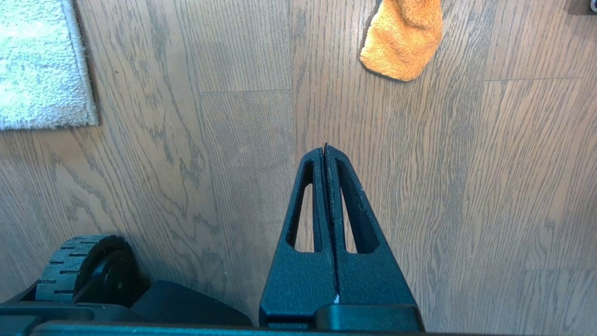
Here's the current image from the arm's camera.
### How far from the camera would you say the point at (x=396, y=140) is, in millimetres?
The point at (x=396, y=140) sits about 423 millimetres away.

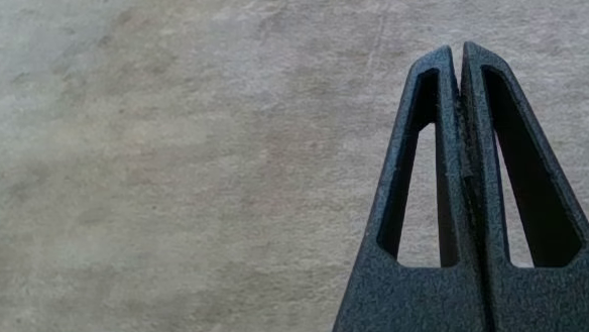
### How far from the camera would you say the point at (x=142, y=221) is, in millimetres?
The point at (x=142, y=221) sits about 879 millimetres away.

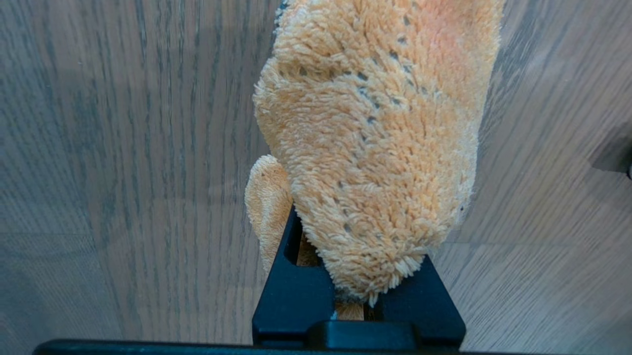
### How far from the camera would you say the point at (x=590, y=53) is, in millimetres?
The point at (x=590, y=53) sits about 174 millimetres away.

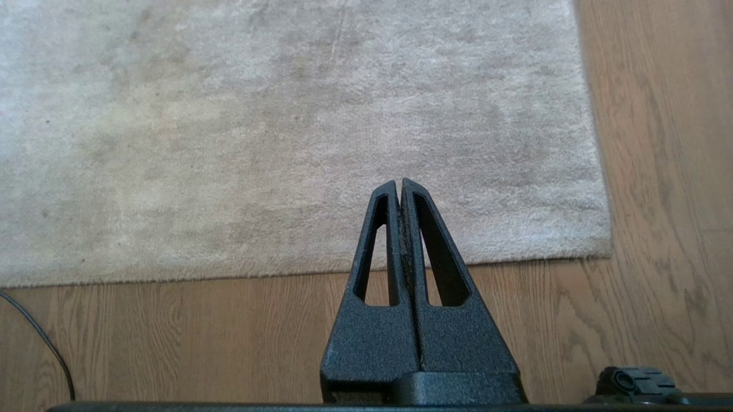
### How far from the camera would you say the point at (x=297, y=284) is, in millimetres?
The point at (x=297, y=284) sits about 645 millimetres away.

